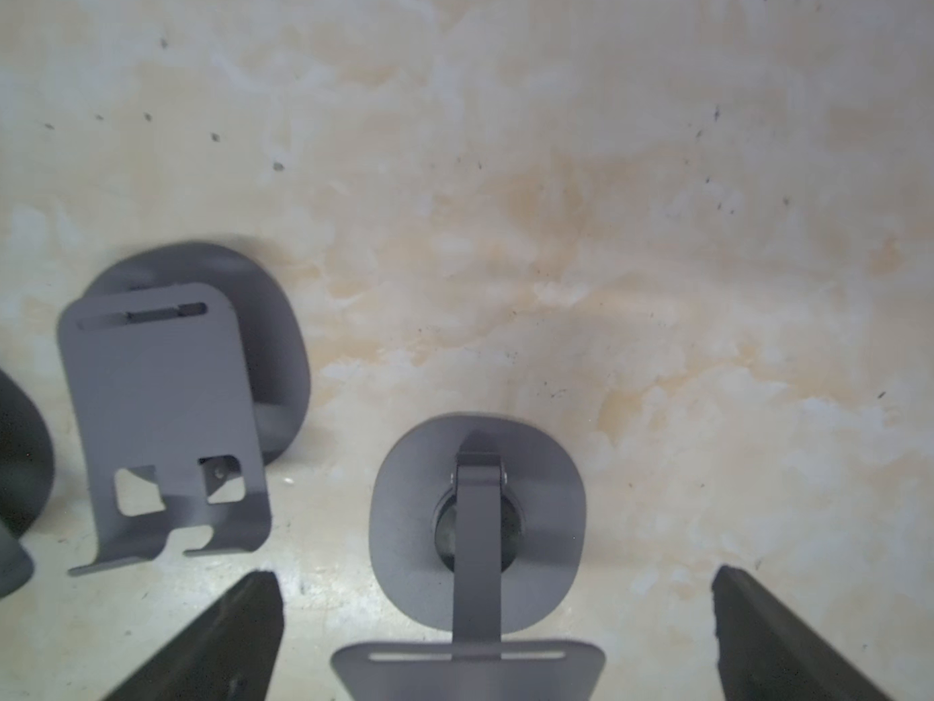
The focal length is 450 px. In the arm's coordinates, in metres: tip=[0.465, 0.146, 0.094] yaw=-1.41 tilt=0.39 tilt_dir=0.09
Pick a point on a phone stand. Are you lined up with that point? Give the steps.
Phone stand: pixel (476, 508)
Going straight down, the gripper lands at: (495, 458)
Gap right in the picture ≈ -0.007 m
Gap up in the picture ≈ -0.012 m
Picture right, in the arm's axes = (cos(yaw), sin(yaw)) = (cos(-1.41), sin(-1.41)) = (0.160, -0.987)
Picture up, in the arm's axes = (-sin(yaw), cos(yaw)) = (0.987, 0.160)
Move = gap right × picture right + gap up × picture up = -0.007 × (0.160, -0.987) + (-0.012) × (0.987, 0.160) = (-0.013, 0.005) m
Target = tip + move = (0.465, 0.146) + (-0.013, 0.005) = (0.452, 0.151) m
Distance to move = √((-0.013)² + 0.005²) = 0.014 m
Lined up (within 0.02 m)? 0.014 < 0.02, so yes
